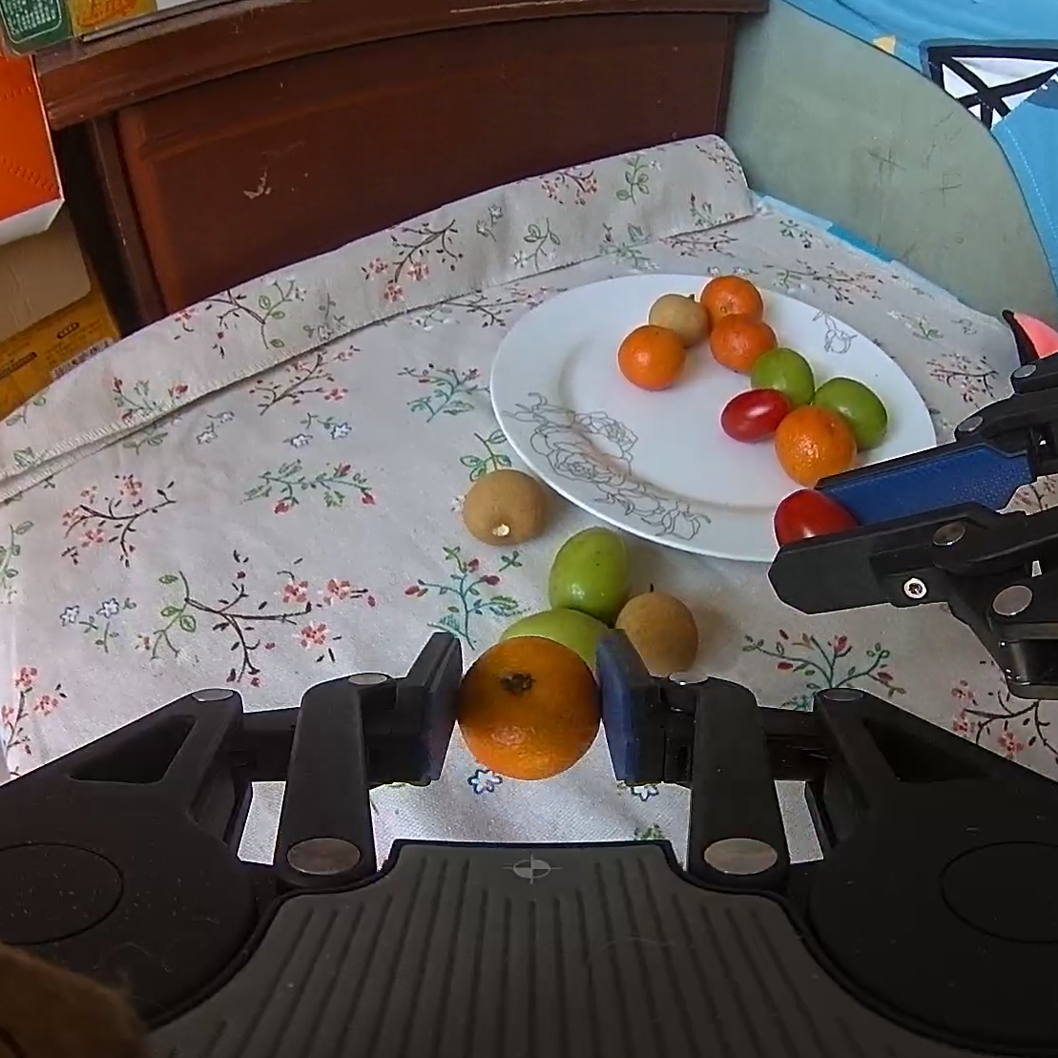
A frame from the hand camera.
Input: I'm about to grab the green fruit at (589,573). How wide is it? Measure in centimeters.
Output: 2.5
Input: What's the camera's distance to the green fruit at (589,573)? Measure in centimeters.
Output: 22.7
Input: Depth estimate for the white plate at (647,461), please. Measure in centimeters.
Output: 29.0
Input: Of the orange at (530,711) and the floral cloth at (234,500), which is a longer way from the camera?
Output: floral cloth
